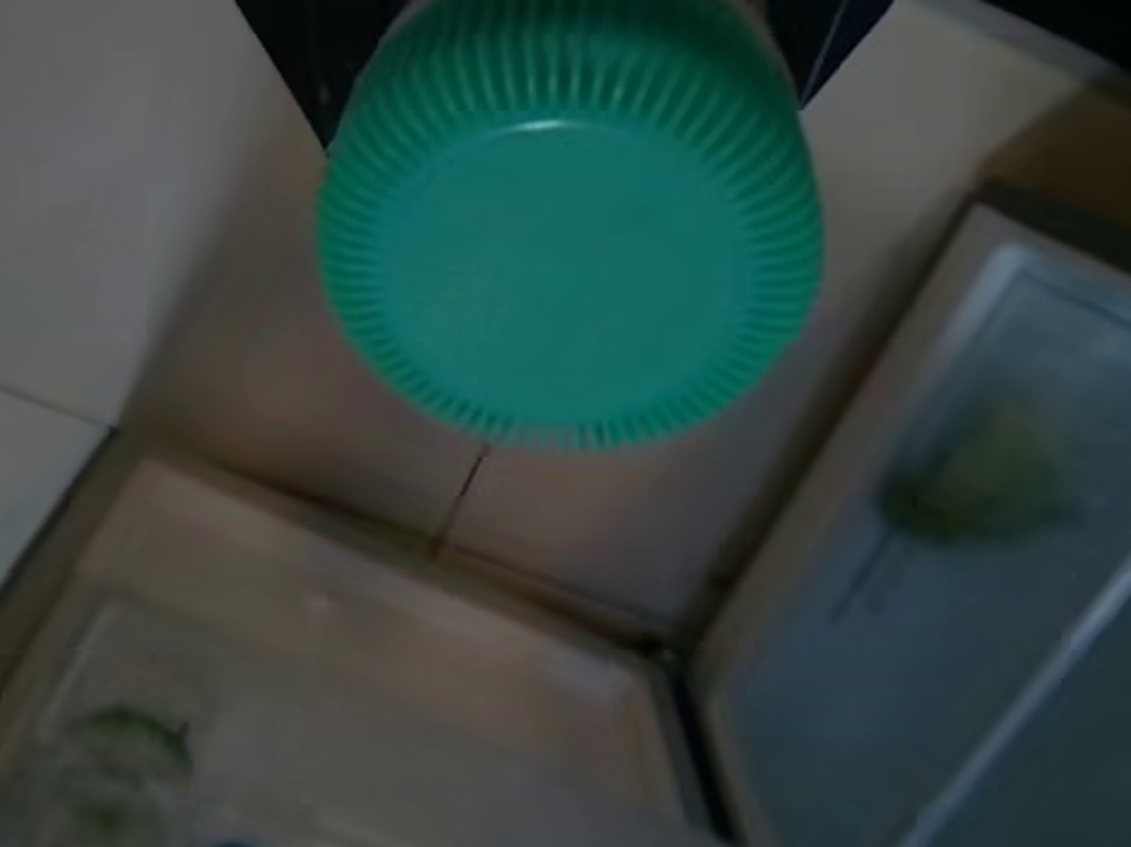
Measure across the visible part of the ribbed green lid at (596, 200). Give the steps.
True size ≈ 3.4 cm
Edges: (321, 200), (816, 200)
Size in the image = 816 − 321 = 495 px
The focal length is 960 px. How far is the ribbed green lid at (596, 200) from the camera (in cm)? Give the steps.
Depth = focal length × true size / size in the image = 960 × 3.4 / 495 = 6.6 cm
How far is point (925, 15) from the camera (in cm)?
62.6
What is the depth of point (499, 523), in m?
0.776
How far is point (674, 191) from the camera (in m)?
0.061
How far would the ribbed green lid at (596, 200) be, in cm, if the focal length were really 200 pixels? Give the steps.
Depth = focal length × true size / size in the image = 200 × 3.4 / 495 = 1.4 cm
